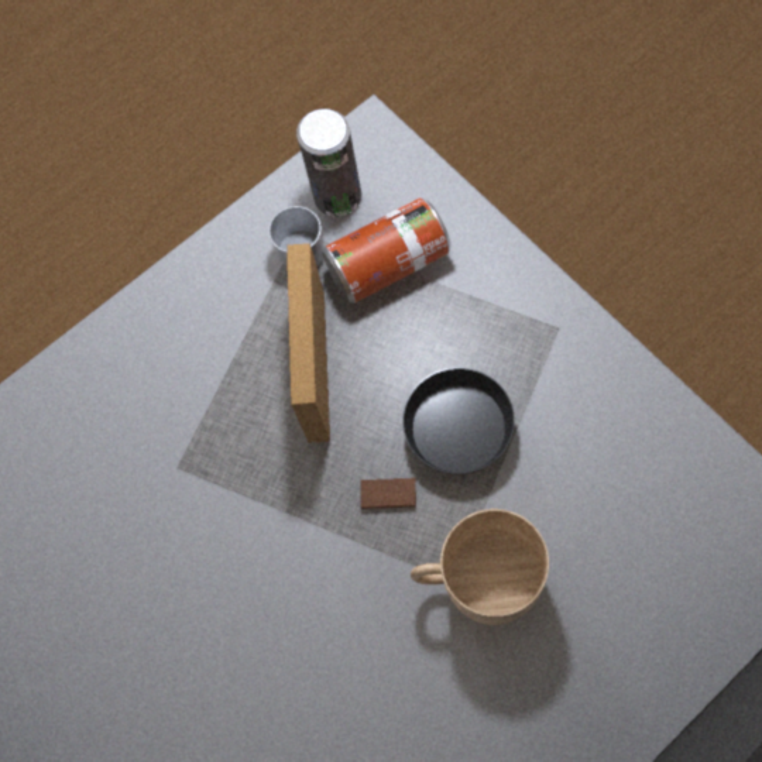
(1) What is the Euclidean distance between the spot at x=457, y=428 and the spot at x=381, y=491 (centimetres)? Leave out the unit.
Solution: 10.1
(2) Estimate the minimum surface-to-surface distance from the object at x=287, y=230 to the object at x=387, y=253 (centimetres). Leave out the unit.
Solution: 0.5
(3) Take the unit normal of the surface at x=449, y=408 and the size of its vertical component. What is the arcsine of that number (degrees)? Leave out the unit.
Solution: 90
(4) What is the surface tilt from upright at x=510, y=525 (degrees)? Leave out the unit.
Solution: 3
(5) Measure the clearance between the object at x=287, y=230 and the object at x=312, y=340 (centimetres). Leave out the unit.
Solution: 2.2
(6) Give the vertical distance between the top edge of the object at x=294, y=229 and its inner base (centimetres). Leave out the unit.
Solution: 4.7
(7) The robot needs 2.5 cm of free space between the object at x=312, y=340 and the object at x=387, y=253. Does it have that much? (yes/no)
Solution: no
